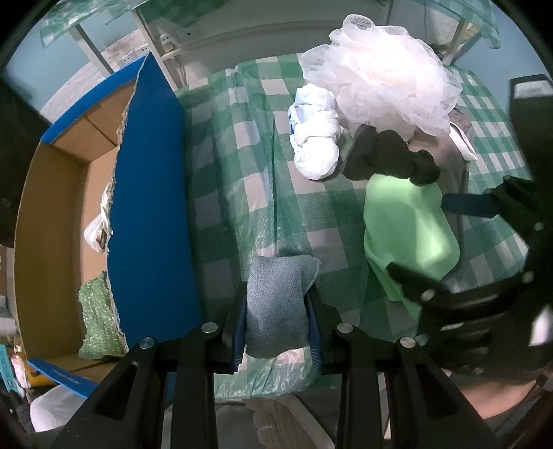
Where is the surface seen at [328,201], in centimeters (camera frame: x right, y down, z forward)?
(4.5, -2.7, 17.8)

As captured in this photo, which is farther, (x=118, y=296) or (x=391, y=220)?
(x=391, y=220)

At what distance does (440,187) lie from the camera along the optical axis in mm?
143

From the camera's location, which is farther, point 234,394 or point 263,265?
point 234,394

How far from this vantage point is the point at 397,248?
5.81 inches

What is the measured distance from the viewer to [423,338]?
0.235 feet

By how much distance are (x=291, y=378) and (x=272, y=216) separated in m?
0.139

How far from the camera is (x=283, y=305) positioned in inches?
3.57

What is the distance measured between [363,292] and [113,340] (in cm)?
25.1

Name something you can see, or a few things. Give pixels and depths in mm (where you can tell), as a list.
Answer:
- white bag (99, 231): 160 mm
- folded grey-blue cloth (278, 307): 90 mm
- green checked cloth (242, 173): 193 mm
- white mesh bath puff (380, 76)

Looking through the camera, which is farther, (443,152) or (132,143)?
(443,152)

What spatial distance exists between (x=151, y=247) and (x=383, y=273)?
166 millimetres

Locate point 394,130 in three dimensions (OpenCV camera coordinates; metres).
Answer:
(0.099, -0.085, 0.141)

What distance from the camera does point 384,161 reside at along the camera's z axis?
14.8cm

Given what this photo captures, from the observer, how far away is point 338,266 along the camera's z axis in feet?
0.534

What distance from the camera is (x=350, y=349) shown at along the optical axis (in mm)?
65

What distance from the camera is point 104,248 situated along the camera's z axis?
0.548 feet

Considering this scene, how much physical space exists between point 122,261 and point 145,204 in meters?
0.048
